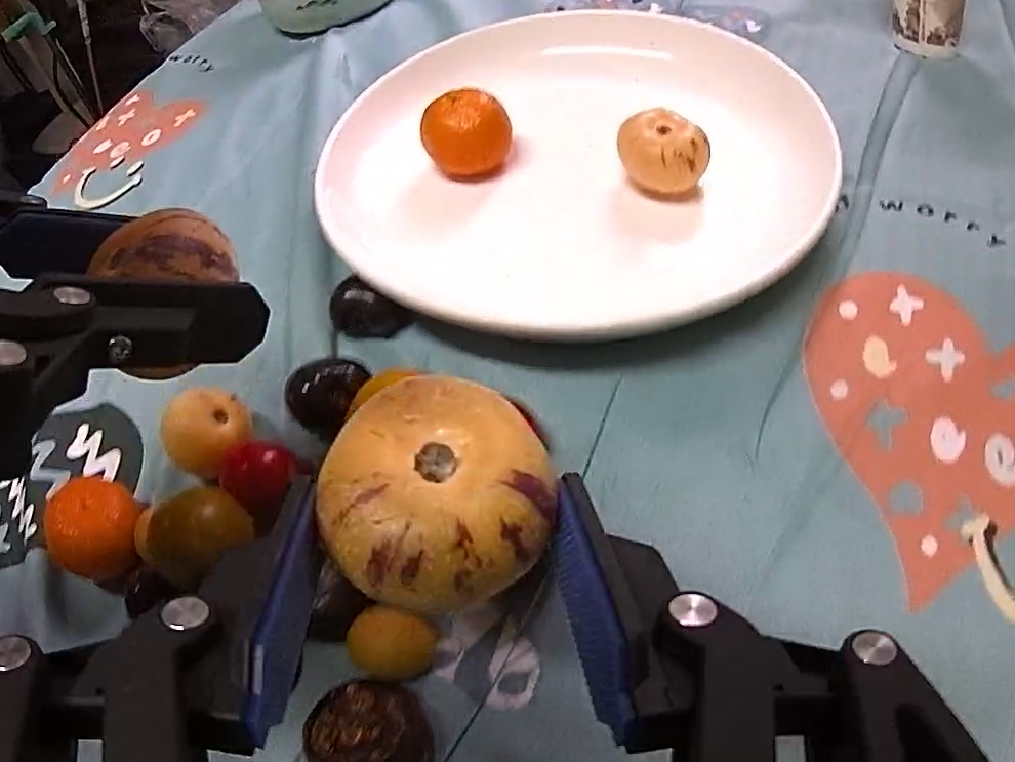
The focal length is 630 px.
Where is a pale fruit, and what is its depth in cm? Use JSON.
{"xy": [661, 148], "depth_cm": 25.8}
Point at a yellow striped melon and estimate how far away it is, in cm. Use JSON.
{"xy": [436, 506], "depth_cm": 10.3}
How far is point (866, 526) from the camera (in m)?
0.173
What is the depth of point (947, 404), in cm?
18.4
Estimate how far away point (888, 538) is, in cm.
16.8
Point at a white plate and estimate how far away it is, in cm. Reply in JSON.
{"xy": [760, 268], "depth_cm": 20.6}
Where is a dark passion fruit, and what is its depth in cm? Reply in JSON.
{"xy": [365, 738], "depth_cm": 15.8}
